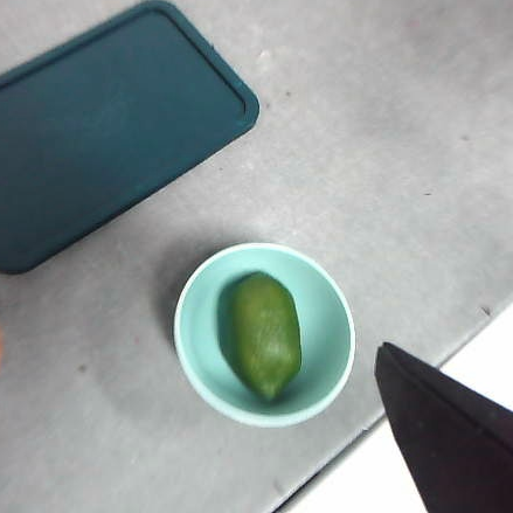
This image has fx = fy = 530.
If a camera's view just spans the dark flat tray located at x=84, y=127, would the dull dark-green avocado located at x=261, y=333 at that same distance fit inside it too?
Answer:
yes
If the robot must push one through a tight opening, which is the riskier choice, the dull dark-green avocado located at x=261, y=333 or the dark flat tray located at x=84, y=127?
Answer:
the dark flat tray
